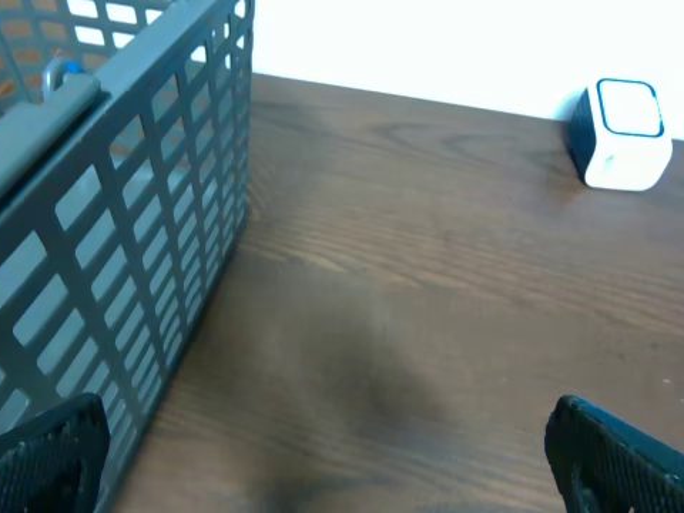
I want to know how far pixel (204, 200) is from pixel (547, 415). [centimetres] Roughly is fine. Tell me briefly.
32cm or so.
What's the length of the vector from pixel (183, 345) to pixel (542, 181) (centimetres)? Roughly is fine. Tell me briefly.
Close to 45cm.
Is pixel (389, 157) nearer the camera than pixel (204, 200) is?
Nope.
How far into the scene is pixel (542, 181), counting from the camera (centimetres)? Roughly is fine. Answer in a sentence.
Its depth is about 57cm.
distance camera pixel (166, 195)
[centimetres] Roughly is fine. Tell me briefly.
24cm from the camera.
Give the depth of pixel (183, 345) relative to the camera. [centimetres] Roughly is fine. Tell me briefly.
Somewhere near 36cm.
